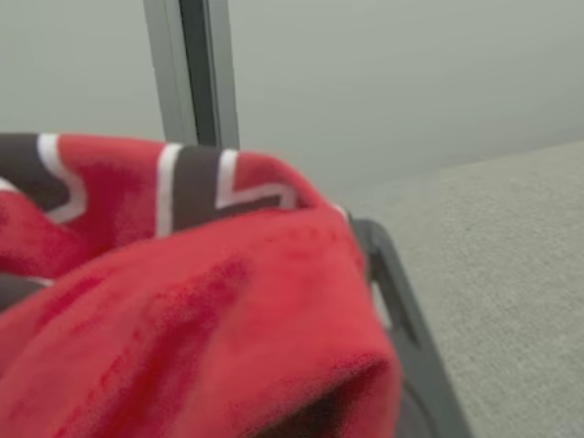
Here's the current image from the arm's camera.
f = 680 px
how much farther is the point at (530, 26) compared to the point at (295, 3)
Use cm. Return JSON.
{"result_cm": 11.1}
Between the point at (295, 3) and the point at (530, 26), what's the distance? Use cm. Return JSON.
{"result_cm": 29.4}
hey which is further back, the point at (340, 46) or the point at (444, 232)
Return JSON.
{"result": "point at (340, 46)"}
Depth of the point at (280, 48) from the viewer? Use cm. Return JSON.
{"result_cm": 65.8}
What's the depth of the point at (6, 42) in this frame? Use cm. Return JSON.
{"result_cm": 56.3}
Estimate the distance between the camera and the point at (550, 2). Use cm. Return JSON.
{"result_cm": 74.9}
